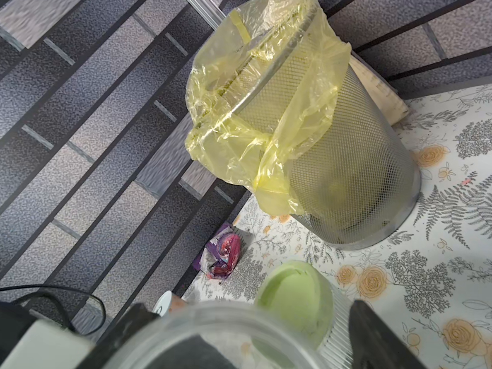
Q: Gripper needs to go left or right to reach the lime-green lid located at (295,292)?
A: Right.
